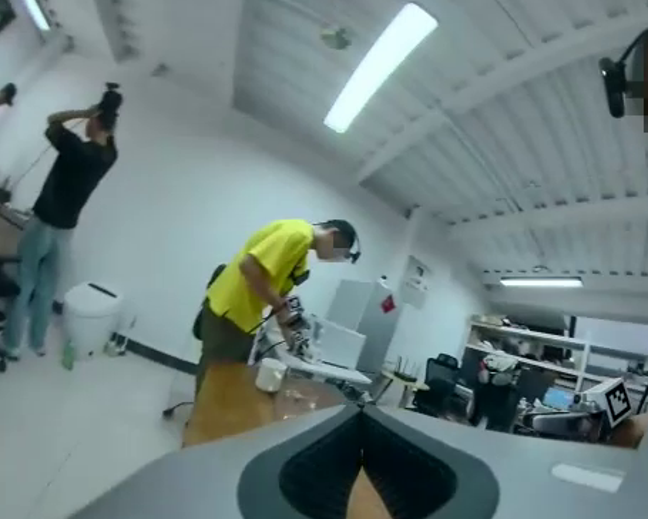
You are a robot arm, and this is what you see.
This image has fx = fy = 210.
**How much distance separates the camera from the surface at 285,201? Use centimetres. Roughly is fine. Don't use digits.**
Two hundred thirty-five centimetres

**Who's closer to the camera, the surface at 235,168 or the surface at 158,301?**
The surface at 158,301

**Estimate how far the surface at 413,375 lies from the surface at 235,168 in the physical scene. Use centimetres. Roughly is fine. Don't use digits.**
Three hundred thirty-three centimetres

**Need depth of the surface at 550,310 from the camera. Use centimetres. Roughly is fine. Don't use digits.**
Two hundred twenty-nine centimetres

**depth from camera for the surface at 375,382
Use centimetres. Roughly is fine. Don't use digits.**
One hundred ninety-nine centimetres

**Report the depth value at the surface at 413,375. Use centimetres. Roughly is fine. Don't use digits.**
Two hundred forty-nine centimetres

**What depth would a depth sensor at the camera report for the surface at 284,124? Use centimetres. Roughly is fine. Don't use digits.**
Two hundred forty-four centimetres

